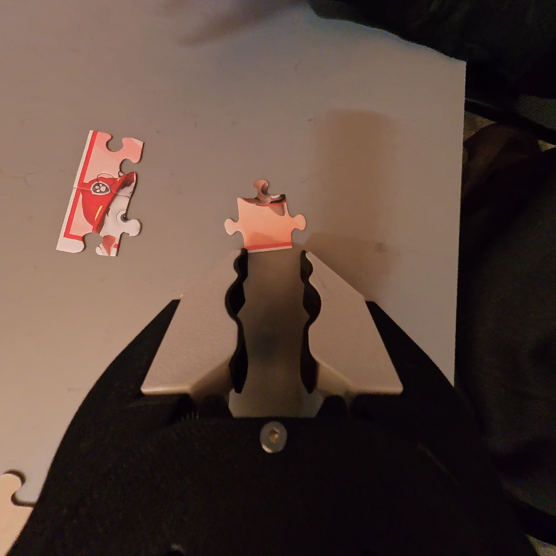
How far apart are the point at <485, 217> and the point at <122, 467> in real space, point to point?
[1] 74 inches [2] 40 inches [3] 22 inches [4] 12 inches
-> 4
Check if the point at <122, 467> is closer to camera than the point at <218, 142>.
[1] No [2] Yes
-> 2
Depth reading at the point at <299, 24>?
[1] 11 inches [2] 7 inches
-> 2
